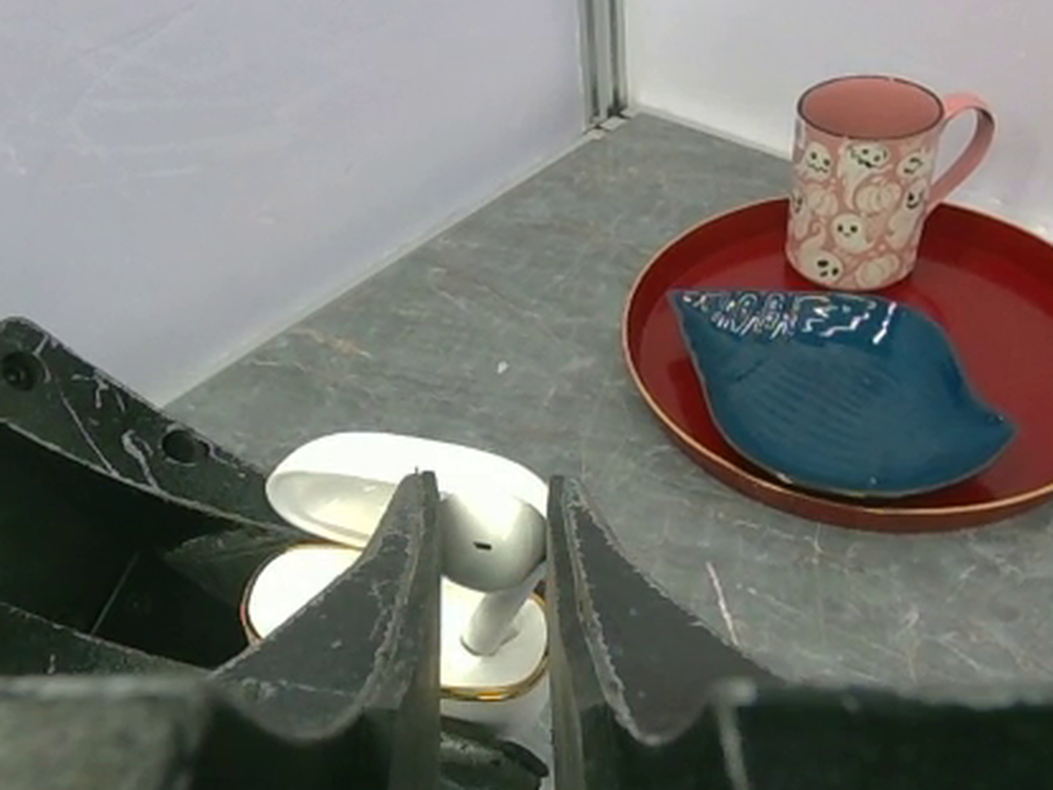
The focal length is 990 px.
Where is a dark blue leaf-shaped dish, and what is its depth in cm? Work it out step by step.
Position in the image: (841, 393)
Opposite edges: (703, 390), (982, 400)
Size in pixels = √((982 − 703)² + (400 − 390)²) = 279 px
Actual size ≈ 15.0 cm
Distance from the camera = focal length × actual size / size in pixels = 990 × 15.0 / 279 = 53.2 cm
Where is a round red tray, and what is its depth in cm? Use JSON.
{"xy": [1051, 348], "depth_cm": 60.7}
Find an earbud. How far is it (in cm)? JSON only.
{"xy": [494, 538], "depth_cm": 14.1}
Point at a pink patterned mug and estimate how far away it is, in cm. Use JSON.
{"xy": [864, 191], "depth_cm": 60.5}
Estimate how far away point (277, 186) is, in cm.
74.0
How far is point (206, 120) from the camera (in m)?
0.676
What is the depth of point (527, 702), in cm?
16.6
